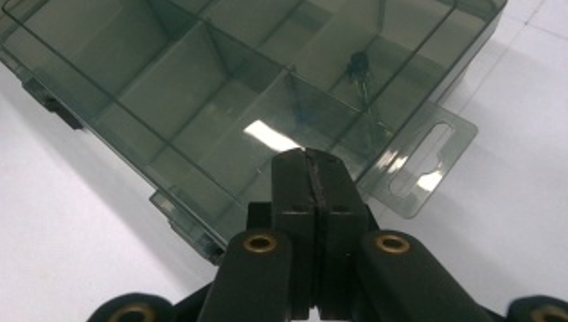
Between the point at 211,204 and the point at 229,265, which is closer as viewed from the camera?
the point at 229,265

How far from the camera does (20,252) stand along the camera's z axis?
0.184m

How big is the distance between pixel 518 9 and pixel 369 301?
0.186m

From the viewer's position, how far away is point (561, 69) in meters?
0.178

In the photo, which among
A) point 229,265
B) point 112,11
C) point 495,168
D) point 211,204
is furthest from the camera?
point 112,11

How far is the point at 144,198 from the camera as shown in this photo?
185mm

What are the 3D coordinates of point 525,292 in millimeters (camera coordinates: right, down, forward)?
(88, 48, 143)

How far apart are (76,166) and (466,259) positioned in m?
0.188

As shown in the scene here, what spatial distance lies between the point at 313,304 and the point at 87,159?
161mm

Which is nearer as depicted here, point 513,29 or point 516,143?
point 516,143

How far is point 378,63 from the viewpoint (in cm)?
19.0

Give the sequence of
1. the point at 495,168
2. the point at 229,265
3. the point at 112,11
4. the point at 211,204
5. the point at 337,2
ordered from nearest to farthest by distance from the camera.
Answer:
the point at 229,265 < the point at 211,204 < the point at 495,168 < the point at 112,11 < the point at 337,2

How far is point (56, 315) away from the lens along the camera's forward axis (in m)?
0.168

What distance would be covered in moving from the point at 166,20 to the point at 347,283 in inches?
6.70

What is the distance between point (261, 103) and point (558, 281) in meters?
0.127

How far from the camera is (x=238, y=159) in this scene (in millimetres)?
159

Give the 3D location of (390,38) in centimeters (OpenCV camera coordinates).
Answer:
(5.2, -6.0, 19.4)

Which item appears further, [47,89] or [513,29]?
[513,29]

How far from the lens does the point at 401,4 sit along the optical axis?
176 millimetres

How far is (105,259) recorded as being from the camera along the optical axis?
0.574 ft

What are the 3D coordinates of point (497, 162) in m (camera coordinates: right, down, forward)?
(0.089, 0.001, 0.165)

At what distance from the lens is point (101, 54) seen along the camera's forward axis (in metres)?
0.192

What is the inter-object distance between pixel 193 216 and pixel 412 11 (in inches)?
5.18
